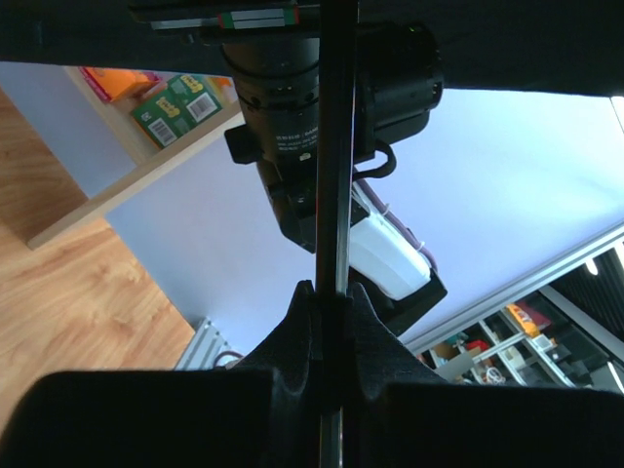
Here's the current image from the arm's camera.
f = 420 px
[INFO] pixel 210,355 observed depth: 85.7 centimeters
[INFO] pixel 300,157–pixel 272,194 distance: 4.2 centimeters
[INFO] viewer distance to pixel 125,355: 65.5 centimeters
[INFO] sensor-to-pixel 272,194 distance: 29.8 centimeters
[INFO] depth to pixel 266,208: 84.9 centimeters
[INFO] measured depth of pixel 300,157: 26.7 centimeters
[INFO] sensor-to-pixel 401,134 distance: 29.0 centimeters
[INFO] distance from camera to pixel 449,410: 3.2 centimeters
